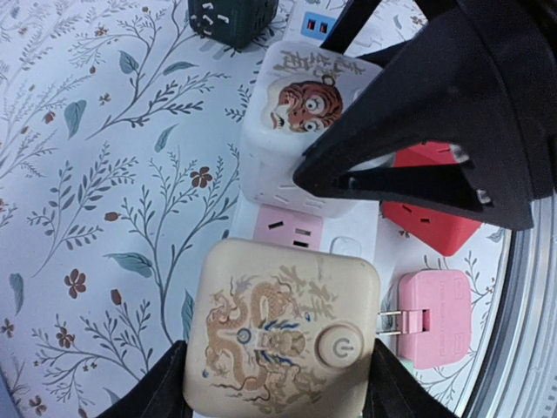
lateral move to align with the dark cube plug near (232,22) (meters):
left 0.033
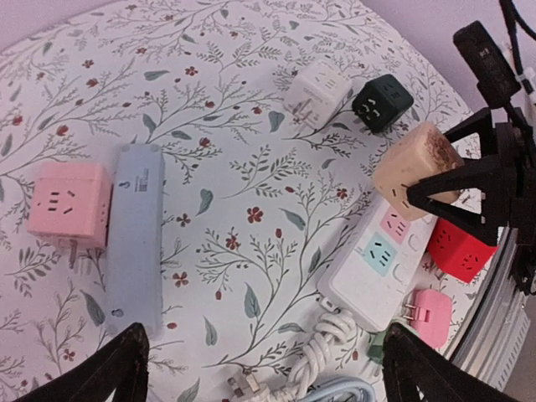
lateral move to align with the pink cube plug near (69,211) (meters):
left 0.144
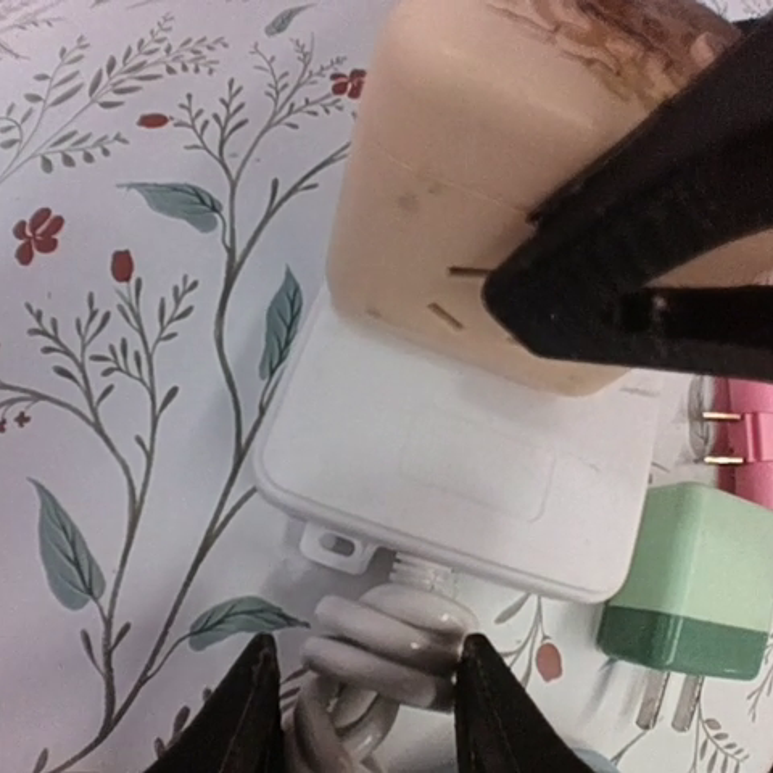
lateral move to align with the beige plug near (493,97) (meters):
right 0.012
